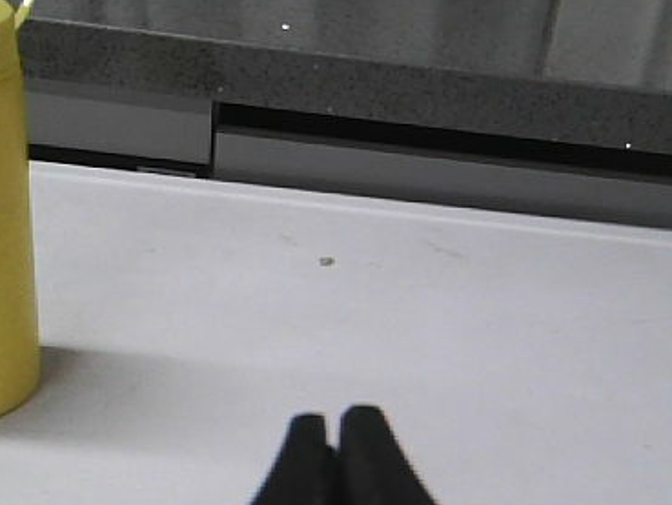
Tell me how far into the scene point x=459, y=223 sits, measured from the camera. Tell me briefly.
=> Relative to the camera, point x=459, y=223 sits at a depth of 0.574 meters.
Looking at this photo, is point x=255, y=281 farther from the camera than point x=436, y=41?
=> no
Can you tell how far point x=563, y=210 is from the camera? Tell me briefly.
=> From the viewpoint of this photo, point x=563, y=210 is 0.600 meters away.
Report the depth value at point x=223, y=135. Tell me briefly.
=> Measured from the camera, point x=223, y=135 is 0.586 meters away.
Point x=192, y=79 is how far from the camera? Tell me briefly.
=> Point x=192, y=79 is at a depth of 0.551 meters.
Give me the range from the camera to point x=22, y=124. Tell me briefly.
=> The camera sees point x=22, y=124 at a depth of 0.331 meters.
